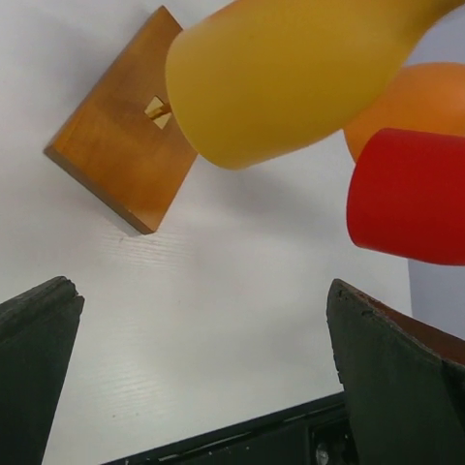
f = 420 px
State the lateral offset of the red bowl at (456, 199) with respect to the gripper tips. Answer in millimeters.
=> The left/right displacement of the red bowl at (456, 199) relative to the tool tip is 141 mm right.
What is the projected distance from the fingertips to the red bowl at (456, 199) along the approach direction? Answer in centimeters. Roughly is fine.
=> Along the tool axis, the red bowl at (456, 199) sits beyond the tool tip by 9 cm.
